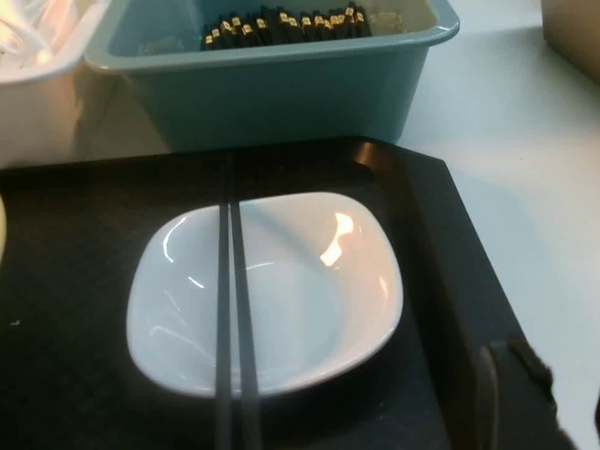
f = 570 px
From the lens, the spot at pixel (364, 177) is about 368 millimeters away.
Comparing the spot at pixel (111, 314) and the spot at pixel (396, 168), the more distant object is the spot at pixel (396, 168).
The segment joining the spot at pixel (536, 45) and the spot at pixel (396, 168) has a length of 248 millimeters.
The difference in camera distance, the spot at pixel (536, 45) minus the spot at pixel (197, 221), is 192 millimeters.
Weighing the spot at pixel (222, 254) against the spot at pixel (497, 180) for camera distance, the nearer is the spot at pixel (222, 254).
